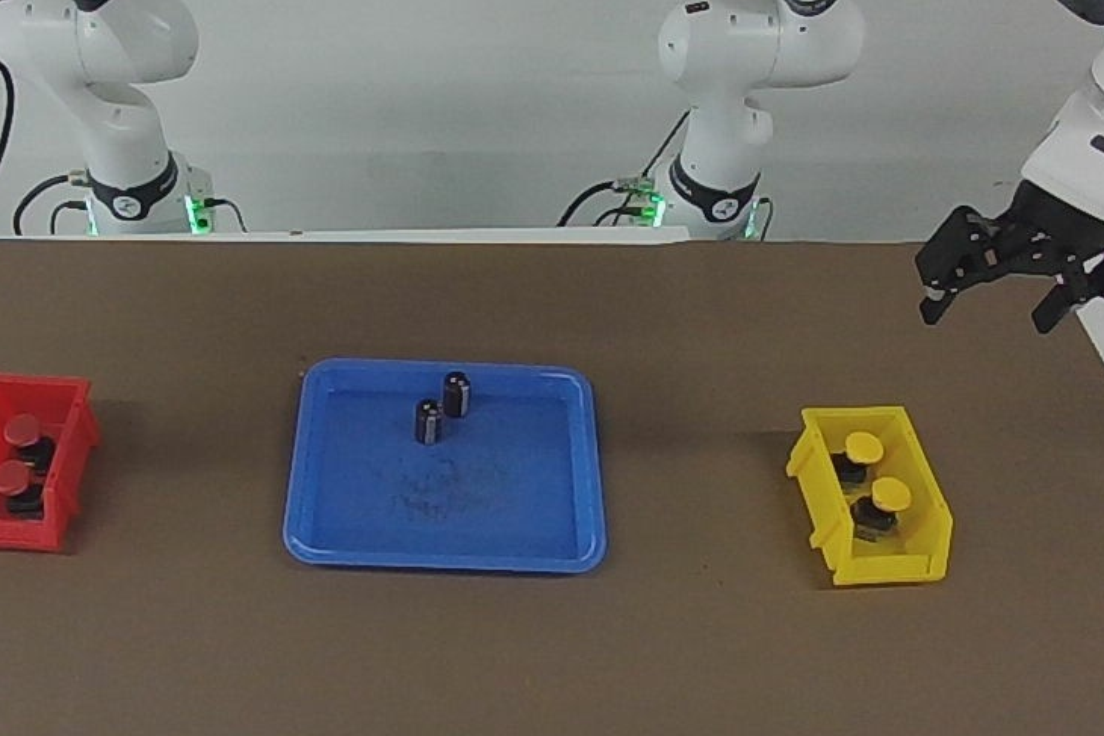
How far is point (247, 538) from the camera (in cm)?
98.4
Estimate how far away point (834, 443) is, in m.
0.977
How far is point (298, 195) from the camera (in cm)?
196.5
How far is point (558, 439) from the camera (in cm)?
106.3
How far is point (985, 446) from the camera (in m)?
1.071
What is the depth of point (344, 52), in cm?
169.7
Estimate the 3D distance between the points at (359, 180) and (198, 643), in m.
1.267
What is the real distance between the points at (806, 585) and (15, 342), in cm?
94.8
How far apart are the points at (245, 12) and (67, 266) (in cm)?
68.4
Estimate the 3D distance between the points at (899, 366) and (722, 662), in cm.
47.4
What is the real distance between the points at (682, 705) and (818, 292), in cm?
60.0
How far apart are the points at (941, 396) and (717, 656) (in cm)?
46.1
